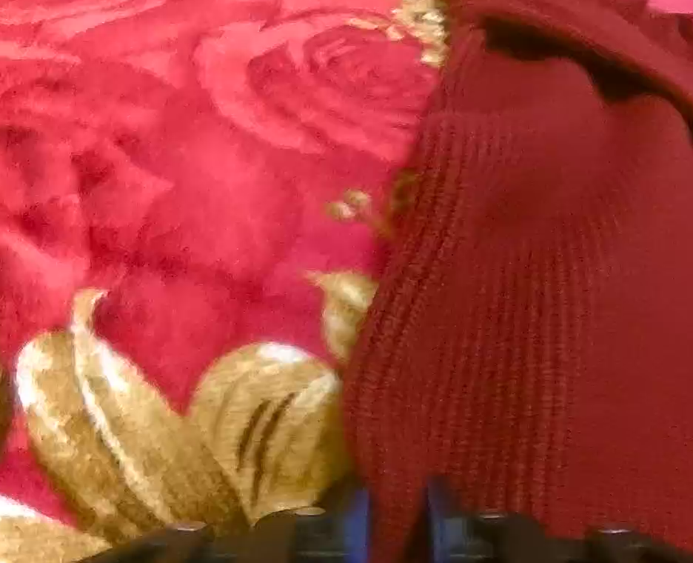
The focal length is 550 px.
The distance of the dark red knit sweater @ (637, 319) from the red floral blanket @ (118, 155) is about 226 mm.
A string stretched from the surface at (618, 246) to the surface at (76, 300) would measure 219 mm.
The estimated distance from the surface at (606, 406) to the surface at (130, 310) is 168 mm.
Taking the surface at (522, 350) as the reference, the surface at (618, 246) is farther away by 46 mm.
